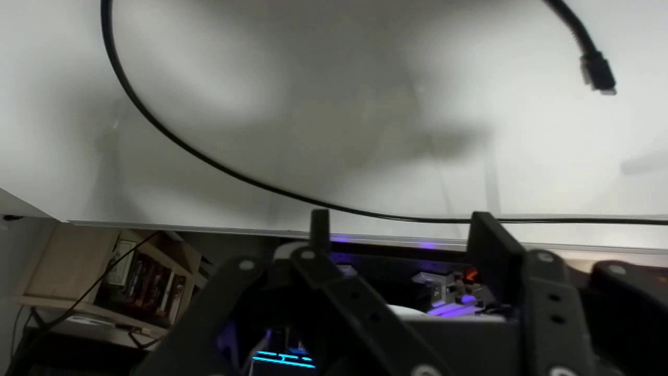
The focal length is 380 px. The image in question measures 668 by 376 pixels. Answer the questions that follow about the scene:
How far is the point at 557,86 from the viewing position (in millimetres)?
199

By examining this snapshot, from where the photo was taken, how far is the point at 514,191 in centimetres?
29.4

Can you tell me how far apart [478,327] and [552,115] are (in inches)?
6.72

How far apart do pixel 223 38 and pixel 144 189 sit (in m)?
0.22

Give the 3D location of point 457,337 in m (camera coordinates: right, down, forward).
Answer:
(0.029, 0.035, 0.090)

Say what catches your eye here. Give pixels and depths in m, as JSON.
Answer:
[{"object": "wooden bookcase", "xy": [73, 260], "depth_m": 1.258}]

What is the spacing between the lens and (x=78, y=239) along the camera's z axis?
1.29 meters

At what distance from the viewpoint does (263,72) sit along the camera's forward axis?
213 mm

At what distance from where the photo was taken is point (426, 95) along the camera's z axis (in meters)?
0.21

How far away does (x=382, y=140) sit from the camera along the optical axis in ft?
0.84

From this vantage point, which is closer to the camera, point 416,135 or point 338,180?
point 416,135

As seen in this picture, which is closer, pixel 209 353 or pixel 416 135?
pixel 209 353

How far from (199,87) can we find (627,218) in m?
0.34

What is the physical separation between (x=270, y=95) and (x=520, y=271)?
0.16 m

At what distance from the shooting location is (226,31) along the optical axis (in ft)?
0.62

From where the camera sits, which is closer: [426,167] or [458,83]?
[458,83]

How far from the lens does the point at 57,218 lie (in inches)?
17.62

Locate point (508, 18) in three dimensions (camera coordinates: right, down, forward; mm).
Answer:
(76, -75, 168)
